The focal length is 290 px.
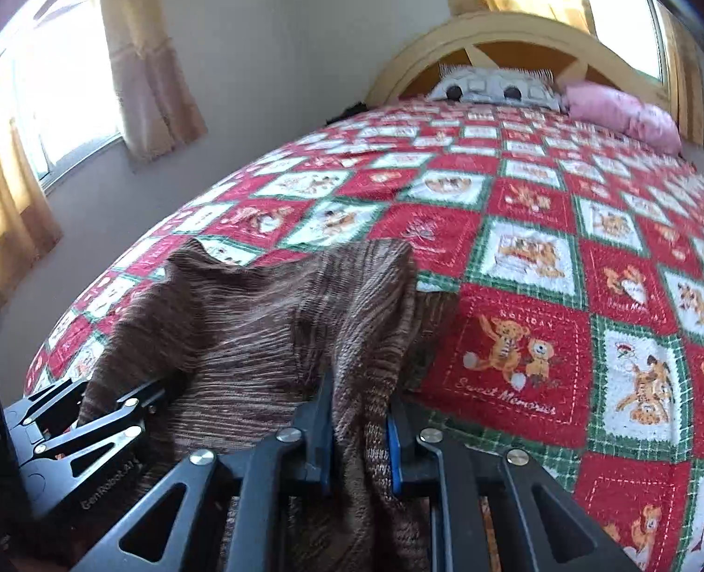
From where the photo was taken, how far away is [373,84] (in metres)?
1.430

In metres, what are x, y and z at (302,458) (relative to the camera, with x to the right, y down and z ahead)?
(-0.014, 0.046, 0.067)

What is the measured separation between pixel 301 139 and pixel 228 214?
0.481m

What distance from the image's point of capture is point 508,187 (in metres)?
0.269

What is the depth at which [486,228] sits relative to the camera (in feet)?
0.735

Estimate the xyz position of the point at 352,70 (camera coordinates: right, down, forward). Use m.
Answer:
(-0.007, -1.367, 1.432)

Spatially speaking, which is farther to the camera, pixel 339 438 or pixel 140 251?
pixel 140 251

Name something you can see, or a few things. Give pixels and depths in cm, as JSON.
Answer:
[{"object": "red patchwork quilt", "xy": [531, 357], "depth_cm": 13.0}]

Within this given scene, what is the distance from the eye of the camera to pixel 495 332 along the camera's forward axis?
0.486ft

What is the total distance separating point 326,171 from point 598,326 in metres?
0.404

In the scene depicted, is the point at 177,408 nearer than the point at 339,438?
No

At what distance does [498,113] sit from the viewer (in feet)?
2.331

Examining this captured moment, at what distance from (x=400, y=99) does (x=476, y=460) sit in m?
1.782

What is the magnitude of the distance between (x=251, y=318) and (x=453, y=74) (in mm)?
1475

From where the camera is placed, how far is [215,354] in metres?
0.145

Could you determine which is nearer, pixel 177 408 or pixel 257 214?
pixel 177 408

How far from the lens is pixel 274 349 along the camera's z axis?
131mm

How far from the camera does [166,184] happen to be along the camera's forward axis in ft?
3.566
